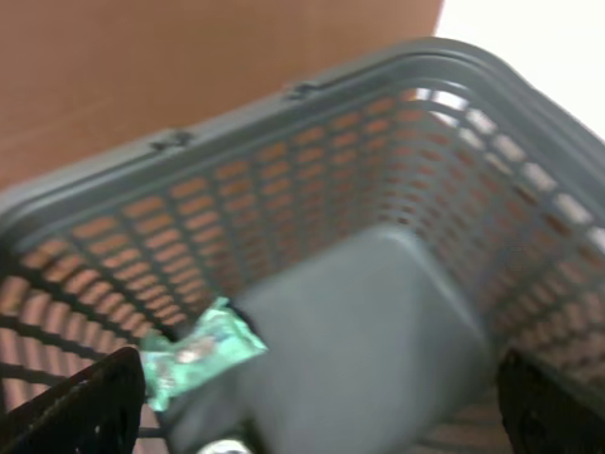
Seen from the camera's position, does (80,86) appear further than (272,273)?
No

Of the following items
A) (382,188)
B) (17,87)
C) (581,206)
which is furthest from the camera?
(382,188)

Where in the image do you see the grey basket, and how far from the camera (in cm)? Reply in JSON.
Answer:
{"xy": [517, 203], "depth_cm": 35.2}

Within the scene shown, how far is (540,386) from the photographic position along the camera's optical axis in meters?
0.075

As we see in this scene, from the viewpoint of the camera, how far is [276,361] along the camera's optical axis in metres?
0.451

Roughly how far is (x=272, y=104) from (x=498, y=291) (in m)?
0.300

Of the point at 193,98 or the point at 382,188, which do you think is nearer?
the point at 193,98

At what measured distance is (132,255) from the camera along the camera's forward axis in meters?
0.344

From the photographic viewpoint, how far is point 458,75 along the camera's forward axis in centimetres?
33.9

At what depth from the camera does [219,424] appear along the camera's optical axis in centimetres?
42.1

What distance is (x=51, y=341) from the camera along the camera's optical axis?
0.994 feet

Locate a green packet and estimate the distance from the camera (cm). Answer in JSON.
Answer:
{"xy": [204, 349], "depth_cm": 42.8}

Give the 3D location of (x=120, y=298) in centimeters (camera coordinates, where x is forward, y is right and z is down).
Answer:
(37.5, -16.4, 6.4)

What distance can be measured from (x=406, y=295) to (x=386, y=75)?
26.1 cm

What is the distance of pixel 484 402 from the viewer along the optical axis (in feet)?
1.319

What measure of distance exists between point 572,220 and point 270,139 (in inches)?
9.63

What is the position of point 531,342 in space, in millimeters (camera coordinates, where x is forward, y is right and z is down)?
(390, 224, 113)

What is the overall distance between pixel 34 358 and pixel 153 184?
140 millimetres

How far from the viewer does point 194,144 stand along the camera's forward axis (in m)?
0.294
